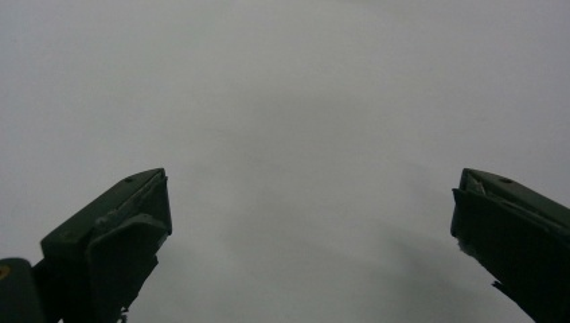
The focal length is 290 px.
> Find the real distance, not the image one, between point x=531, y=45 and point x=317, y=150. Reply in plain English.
The real-world distance between point x=531, y=45 and point x=317, y=150 is approximately 14.7 cm.
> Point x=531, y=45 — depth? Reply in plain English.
From where the picture was taken, point x=531, y=45 is about 17.1 cm away.
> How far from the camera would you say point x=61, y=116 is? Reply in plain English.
The distance from the camera to point x=61, y=116 is 16.1 cm.
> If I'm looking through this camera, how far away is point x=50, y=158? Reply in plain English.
The distance from the camera to point x=50, y=158 is 14.7 cm.
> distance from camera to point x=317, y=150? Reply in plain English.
The estimated depth of point x=317, y=150 from the camera is 14.2 cm.
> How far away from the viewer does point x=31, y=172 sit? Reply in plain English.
Point x=31, y=172 sits 14.3 cm from the camera.
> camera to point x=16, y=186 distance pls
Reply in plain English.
The distance from the camera to point x=16, y=186 comes out to 14.0 cm.
